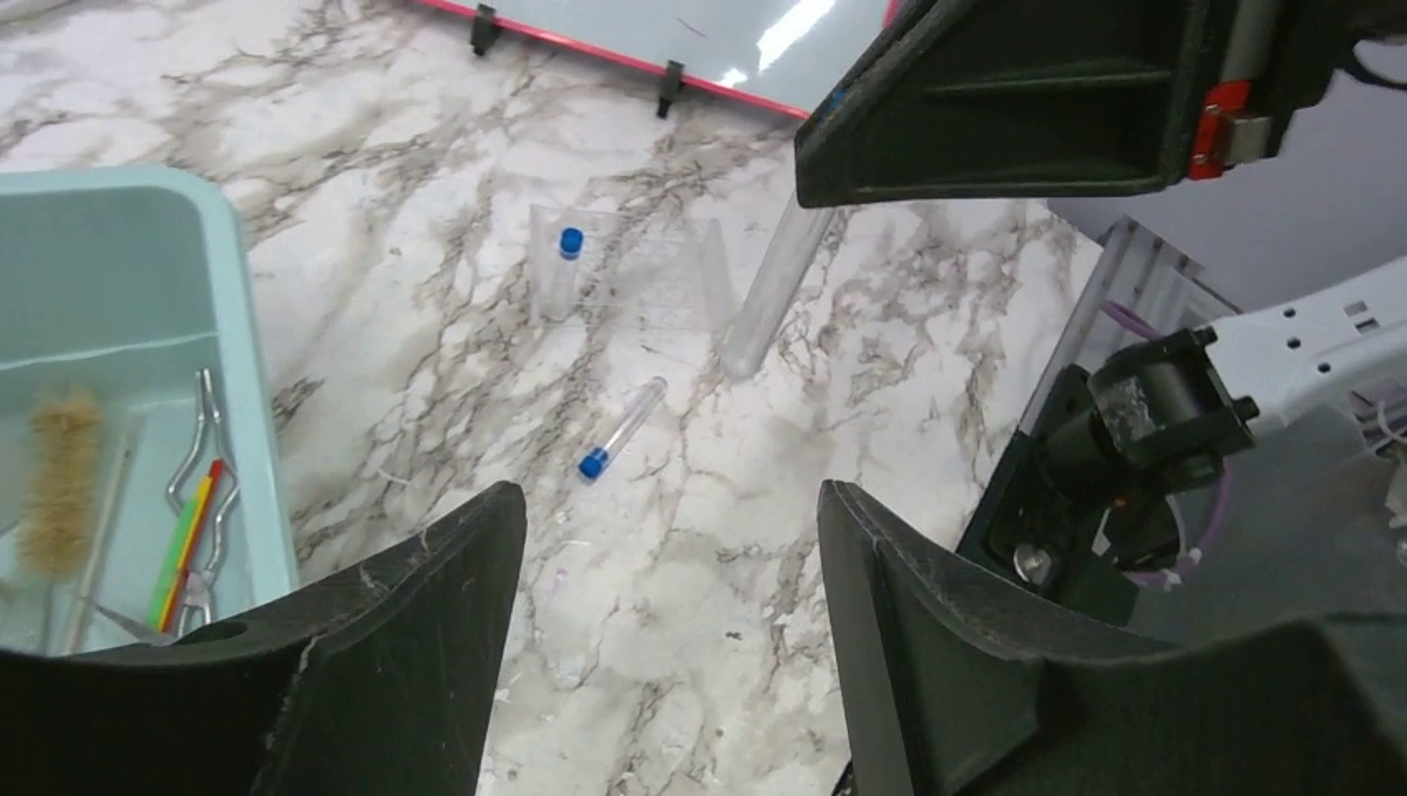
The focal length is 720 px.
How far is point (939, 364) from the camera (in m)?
0.555
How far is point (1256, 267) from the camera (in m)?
0.658
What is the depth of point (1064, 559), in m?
0.494
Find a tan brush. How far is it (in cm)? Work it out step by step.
Pixel: (63, 481)
Opposite edges: (51, 580), (71, 392)
Span in pixels = √((71 − 51)² + (580 − 392)²) = 189 px
True span ≈ 9.3 cm
Depth = focal length × true span / span in pixels = 720 × 9.3 / 189 = 35.4 cm
